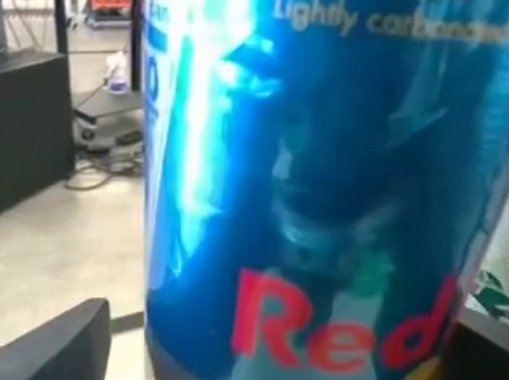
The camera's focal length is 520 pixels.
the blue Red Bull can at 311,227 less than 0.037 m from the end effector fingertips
no
